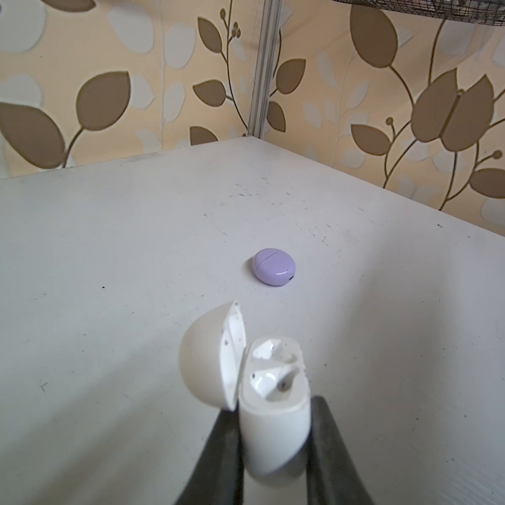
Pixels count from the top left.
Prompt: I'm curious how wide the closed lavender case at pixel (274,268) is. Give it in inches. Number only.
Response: 1.9

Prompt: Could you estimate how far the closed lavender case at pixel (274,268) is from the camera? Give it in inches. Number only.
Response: 12.1

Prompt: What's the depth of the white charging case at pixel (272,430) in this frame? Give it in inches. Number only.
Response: 2.8

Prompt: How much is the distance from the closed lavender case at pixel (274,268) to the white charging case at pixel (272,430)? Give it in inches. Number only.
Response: 9.3

